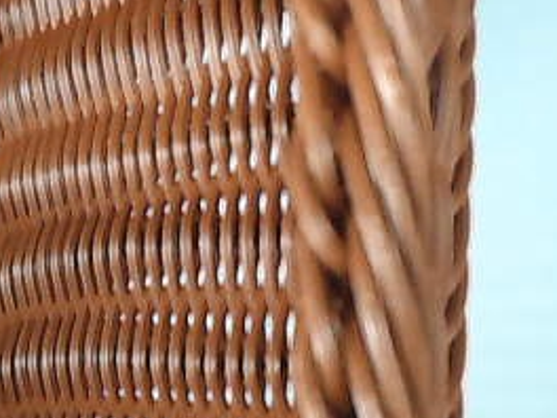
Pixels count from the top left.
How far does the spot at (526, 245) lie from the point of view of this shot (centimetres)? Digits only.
31.1
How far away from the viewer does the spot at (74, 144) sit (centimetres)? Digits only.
24.3
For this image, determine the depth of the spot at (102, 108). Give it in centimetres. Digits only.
23.8
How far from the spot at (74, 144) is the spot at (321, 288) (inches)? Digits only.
5.9
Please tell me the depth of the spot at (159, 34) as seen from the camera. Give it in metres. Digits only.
0.227
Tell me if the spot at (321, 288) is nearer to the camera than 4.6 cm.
no
